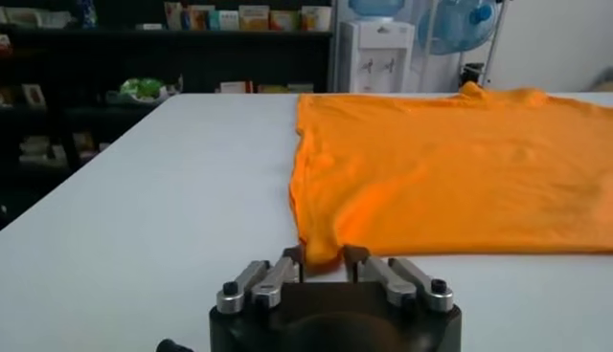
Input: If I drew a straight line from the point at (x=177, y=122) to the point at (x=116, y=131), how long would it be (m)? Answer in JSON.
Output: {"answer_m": 1.74}
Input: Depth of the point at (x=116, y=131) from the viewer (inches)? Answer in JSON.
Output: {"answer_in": 75}
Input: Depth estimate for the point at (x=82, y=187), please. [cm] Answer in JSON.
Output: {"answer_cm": 32}
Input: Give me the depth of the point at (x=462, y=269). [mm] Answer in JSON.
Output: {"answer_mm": 224}
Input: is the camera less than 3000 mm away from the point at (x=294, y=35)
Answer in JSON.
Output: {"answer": true}
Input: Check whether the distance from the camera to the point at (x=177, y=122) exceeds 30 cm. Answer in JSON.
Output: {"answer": true}
